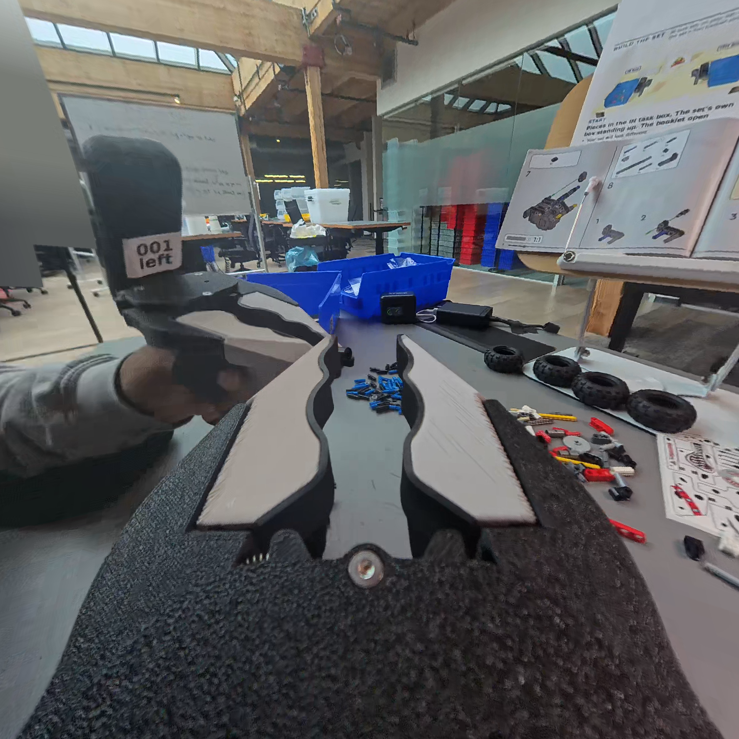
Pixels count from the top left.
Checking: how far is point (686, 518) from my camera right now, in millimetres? Approximately 238 millimetres
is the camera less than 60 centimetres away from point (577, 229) Yes
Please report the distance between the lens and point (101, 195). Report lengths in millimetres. Approximately 171 millimetres
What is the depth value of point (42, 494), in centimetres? Approximately 25.6 centimetres
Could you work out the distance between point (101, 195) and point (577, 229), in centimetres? Approximately 43.8 centimetres
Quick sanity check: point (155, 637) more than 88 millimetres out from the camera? No
